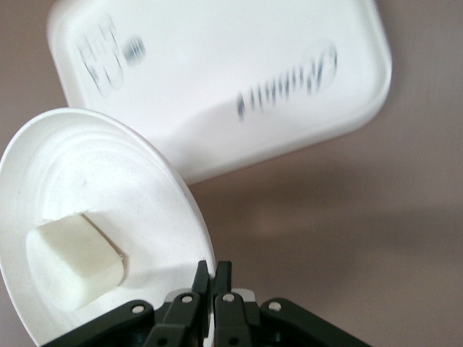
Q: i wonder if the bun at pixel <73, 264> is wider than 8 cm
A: No.
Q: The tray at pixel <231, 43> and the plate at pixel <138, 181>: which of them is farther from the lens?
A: tray
